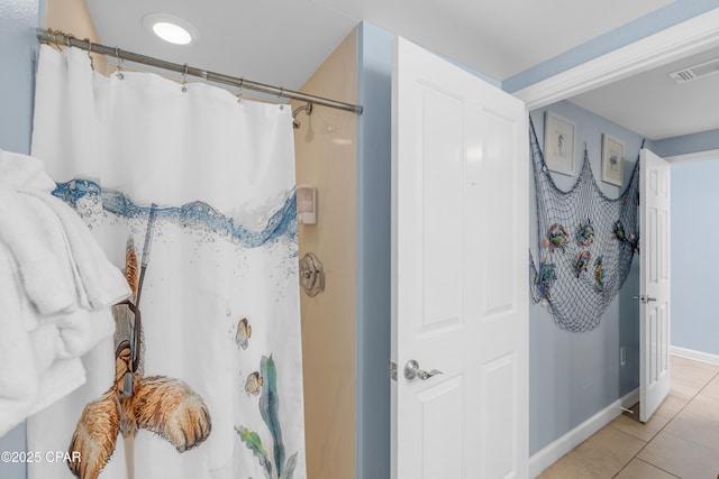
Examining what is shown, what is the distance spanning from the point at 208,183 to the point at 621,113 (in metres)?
2.98

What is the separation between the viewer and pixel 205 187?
41.6 inches

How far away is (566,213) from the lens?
7.30 ft

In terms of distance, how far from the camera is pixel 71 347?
520mm

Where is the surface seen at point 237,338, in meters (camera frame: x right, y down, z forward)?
(-0.40, 0.33, 1.08)

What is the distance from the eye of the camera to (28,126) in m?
0.82

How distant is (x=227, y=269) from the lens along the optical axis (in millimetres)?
1059

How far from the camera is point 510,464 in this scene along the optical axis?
1.58m

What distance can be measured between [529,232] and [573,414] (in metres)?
1.41

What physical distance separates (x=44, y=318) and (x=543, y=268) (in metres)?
2.24

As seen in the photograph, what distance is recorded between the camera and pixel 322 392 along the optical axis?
62.9 inches

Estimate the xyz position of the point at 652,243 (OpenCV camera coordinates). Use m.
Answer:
(2.35, 0.04, 2.62)

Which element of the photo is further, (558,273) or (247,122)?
(558,273)

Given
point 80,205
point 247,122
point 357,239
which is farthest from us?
point 357,239

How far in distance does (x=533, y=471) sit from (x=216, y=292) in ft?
7.17

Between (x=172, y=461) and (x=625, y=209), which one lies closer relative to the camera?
(x=172, y=461)

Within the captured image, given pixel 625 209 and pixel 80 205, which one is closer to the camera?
pixel 80 205

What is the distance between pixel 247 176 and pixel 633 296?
356cm

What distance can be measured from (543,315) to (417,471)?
1367 millimetres

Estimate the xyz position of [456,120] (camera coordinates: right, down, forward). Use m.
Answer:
(0.39, -0.48, 1.32)

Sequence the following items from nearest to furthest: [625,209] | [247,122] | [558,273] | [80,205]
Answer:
1. [80,205]
2. [247,122]
3. [558,273]
4. [625,209]

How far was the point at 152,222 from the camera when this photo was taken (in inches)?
38.6

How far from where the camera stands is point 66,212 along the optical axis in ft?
1.92
